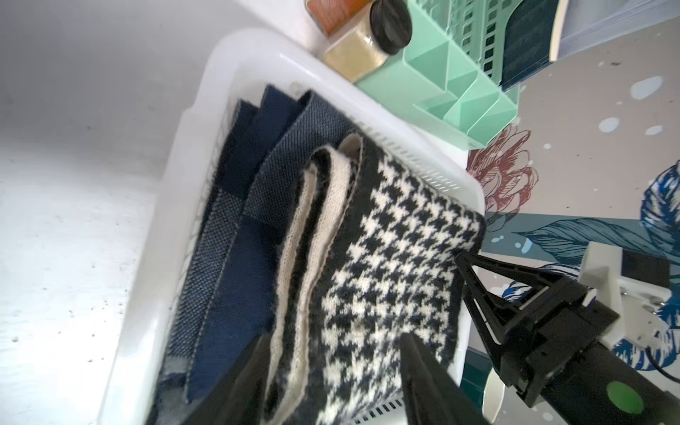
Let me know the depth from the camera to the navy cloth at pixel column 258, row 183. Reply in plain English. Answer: The distance from the camera to the navy cloth at pixel column 258, row 183 is 6.3 inches.
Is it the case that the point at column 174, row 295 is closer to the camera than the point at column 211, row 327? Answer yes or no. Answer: Yes.
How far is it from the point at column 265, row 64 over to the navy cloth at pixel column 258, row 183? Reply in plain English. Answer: The direct distance between the point at column 265, row 64 and the navy cloth at pixel column 258, row 183 works out to 2.7 inches.
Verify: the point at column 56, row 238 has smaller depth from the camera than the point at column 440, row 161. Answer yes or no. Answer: Yes.
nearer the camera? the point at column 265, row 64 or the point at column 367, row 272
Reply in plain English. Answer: The point at column 265, row 64 and the point at column 367, row 272 differ in depth, and the closer of them is the point at column 265, row 64.
